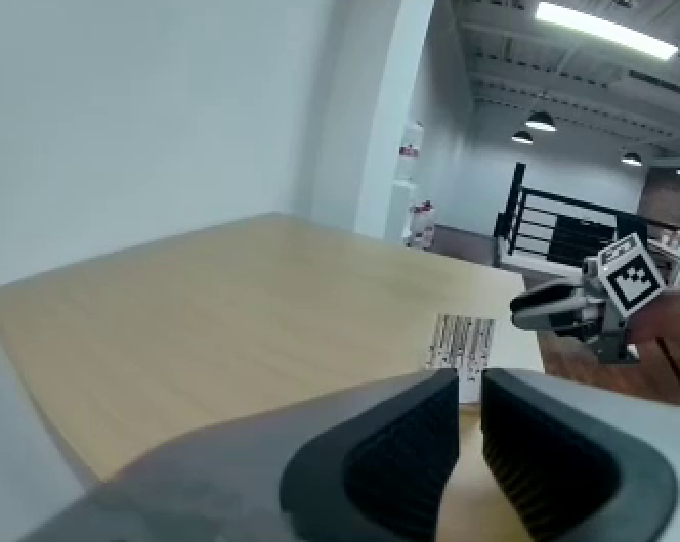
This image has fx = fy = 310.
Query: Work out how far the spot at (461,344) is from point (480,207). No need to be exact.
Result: 4.5 m
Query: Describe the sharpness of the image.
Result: The image is somewhat soft and grainy, with little fine detail in the background.
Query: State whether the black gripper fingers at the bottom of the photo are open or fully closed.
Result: Slightly open
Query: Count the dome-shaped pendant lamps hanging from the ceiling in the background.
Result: Three
